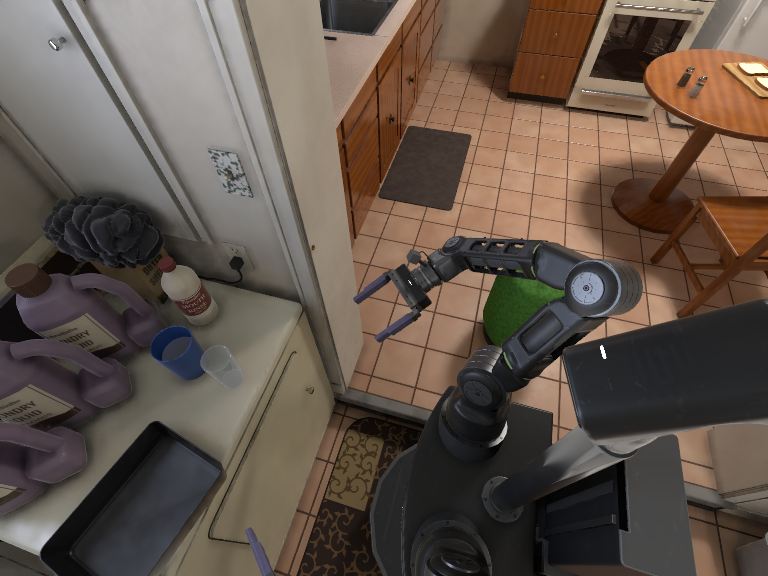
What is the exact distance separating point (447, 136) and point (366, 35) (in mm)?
1170

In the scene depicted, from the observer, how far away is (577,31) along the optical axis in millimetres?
2651

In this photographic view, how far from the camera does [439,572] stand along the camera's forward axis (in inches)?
24.07

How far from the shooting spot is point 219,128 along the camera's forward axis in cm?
75.6

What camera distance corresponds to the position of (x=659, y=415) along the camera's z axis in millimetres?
275

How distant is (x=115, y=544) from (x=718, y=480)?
2.028m

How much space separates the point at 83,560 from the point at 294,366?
0.613 metres

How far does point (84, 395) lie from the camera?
3.015 feet

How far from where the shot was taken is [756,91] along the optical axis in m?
1.795

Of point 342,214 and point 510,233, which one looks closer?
point 342,214

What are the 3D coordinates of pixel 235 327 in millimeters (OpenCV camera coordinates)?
(-427, 113, 1120)

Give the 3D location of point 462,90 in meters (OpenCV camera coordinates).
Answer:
(0.664, -1.670, 3.297)

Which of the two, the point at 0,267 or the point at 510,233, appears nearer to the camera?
the point at 0,267

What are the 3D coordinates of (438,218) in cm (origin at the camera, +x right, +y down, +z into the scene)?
(33.9, -43.3, 242.7)

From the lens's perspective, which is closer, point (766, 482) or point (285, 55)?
point (285, 55)

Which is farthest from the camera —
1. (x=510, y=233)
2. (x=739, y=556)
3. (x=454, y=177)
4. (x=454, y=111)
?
(x=454, y=111)

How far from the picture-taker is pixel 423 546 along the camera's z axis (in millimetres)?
737

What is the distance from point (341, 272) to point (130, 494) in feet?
2.604

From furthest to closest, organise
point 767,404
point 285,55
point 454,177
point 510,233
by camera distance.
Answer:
point 454,177 → point 510,233 → point 285,55 → point 767,404

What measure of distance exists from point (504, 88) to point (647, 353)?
11.725 ft

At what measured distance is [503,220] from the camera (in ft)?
7.892

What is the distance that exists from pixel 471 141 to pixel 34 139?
255.7cm

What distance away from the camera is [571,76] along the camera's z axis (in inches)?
113.29
